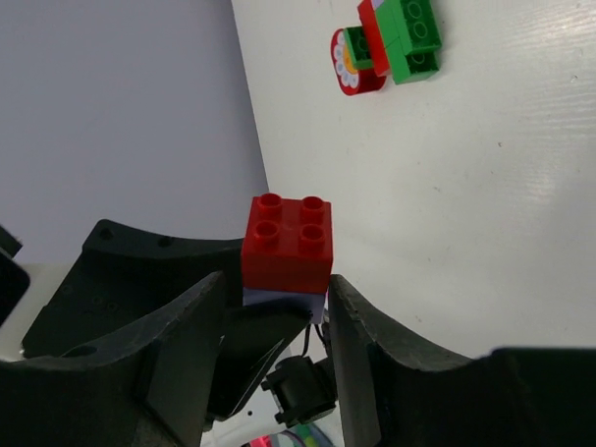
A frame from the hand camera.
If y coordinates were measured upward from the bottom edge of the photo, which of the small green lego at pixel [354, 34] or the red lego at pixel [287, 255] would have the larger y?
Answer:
the small green lego
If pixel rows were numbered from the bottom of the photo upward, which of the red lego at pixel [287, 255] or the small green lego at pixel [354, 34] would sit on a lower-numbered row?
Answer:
the red lego
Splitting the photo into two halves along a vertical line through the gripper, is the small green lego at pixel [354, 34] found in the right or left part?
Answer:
right
